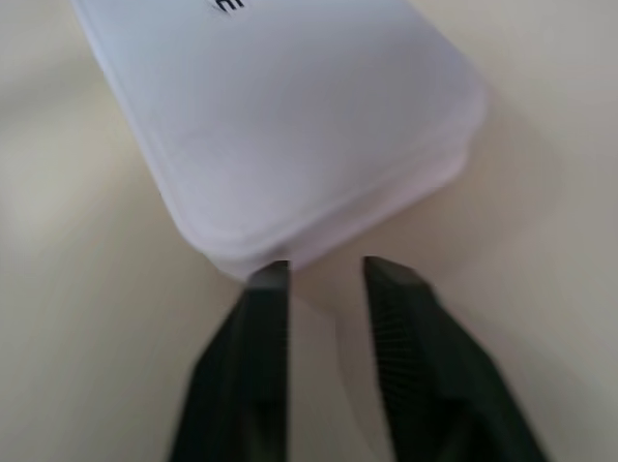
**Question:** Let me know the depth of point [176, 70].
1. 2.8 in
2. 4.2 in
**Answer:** 2. 4.2 in

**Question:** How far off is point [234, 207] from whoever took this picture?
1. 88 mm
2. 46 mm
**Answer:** 1. 88 mm

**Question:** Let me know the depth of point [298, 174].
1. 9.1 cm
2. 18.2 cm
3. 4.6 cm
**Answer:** 1. 9.1 cm

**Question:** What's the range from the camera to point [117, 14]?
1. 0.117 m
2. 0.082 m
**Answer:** 1. 0.117 m

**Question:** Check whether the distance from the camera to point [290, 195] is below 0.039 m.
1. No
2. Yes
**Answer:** 1. No

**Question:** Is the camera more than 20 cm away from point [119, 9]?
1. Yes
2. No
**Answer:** 2. No

